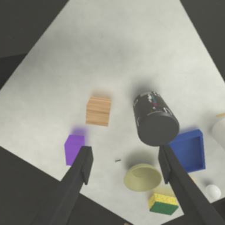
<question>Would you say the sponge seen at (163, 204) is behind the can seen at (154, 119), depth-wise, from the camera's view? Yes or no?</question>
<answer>Yes.</answer>
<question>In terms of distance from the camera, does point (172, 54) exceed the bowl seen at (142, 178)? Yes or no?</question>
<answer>No.</answer>
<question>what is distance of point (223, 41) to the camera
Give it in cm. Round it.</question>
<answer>Depth: 96 centimetres.</answer>
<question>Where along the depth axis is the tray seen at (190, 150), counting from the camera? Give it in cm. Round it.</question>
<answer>Estimated at 40 centimetres.</answer>
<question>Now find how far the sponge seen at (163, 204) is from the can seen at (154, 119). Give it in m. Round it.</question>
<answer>~0.40 metres</answer>
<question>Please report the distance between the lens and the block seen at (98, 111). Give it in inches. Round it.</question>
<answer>It's about 12 inches away.</answer>
